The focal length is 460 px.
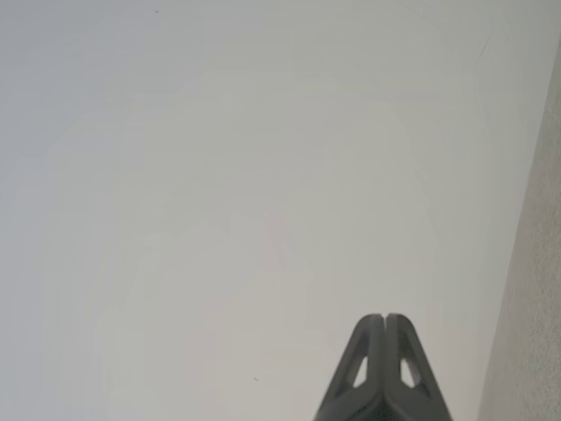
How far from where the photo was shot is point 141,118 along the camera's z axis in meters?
0.54

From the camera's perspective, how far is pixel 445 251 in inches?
21.76

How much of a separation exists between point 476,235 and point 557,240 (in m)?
0.28

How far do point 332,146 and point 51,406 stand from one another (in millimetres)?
564

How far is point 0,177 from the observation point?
58.3 centimetres

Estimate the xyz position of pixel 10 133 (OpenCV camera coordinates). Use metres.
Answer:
(-0.283, -0.079, 0.560)

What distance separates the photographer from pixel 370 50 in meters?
0.49

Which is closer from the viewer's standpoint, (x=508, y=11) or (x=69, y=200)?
(x=508, y=11)

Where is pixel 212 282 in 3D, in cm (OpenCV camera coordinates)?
(-8.3, 9.3, 60.5)

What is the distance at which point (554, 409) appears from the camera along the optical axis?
26.4 cm

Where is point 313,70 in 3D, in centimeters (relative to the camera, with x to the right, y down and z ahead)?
(3.7, -14.8, 50.0)

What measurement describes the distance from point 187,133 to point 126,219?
0.13 meters

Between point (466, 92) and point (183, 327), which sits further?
point (183, 327)

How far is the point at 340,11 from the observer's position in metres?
0.48

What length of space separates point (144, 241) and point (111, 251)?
45 mm

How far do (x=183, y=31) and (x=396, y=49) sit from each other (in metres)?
0.22

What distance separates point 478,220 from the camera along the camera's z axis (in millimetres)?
538

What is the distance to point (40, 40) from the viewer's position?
51.6cm

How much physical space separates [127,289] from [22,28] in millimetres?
309

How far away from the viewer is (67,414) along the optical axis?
0.72 metres
